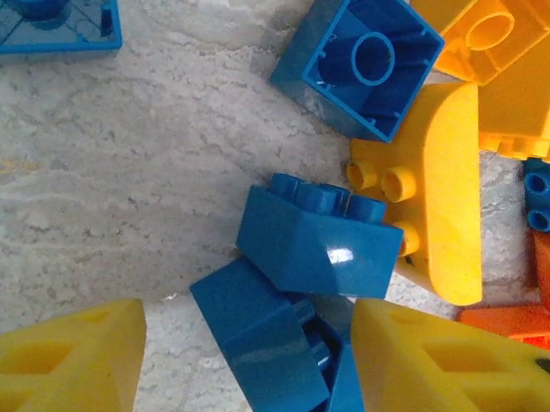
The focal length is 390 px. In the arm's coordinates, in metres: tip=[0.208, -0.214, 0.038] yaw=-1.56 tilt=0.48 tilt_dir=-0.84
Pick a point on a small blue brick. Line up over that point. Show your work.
Small blue brick: pixel (316, 240)
Spot straight below the gripper: (248, 320)
Offset right in the image ≈ 0.015 m
Offset up in the image ≈ 0.020 m
Image right, in the arm's axes = (cos(yaw), sin(yaw)) = (cos(-1.56), sin(-1.56)) = (0.011, -1.000)
Image up, in the arm's axes = (-sin(yaw), cos(yaw)) = (1.000, 0.011)
Move = offset right * image right + offset up * image up = 0.015 * (0.011, -1.000) + 0.020 * (1.000, 0.011) = (0.020, -0.015) m
Goal = tip + move = (0.208, -0.214) + (0.020, -0.015) = (0.228, -0.229) m
Length of the move = sqrt(0.020^2 + (-0.015)^2) = 0.025 m
Lined up already (within 0.02 m)? 0.025 >= 0.02, so no
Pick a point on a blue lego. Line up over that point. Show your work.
Blue lego: pixel (370, 71)
Spot straight below the gripper: (248, 320)
Offset right in the image ≈ 0.038 m
Offset up in the image ≈ 0.060 m
Image right, in the arm's axes = (cos(yaw), sin(yaw)) = (cos(-1.56), sin(-1.56)) = (0.011, -1.000)
Image up, in the arm's axes = (-sin(yaw), cos(yaw)) = (1.000, 0.011)
Move = offset right * image right + offset up * image up = 0.038 * (0.011, -1.000) + 0.060 * (1.000, 0.011) = (0.060, -0.037) m
Goal = tip + move = (0.208, -0.214) + (0.060, -0.037) = (0.268, -0.251) m
Length of the move = sqrt(0.060^2 + (-0.037)^2) = 0.070 m
Lined up already (within 0.02 m)? 0.070 >= 0.02, so no
